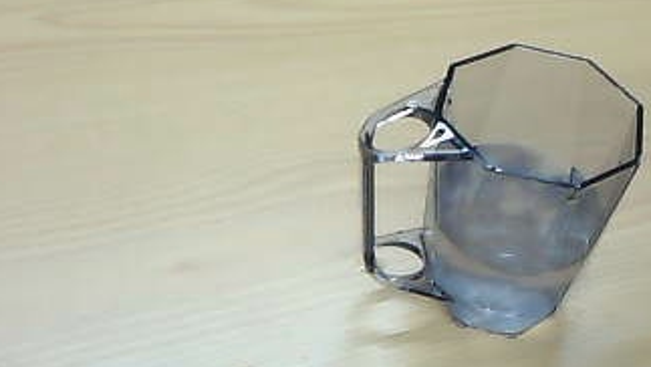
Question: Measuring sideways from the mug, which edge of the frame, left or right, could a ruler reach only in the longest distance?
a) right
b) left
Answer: b

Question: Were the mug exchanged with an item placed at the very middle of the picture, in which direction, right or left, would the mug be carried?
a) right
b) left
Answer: b

